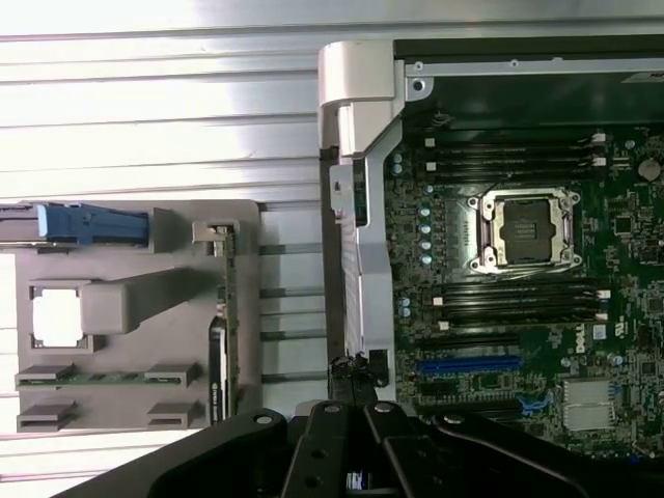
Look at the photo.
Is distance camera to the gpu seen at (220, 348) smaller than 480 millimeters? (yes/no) yes
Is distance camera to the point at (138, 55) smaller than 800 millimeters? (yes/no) yes
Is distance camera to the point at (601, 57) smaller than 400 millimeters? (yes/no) yes
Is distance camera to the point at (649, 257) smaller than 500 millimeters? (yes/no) yes
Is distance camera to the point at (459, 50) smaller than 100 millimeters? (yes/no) no
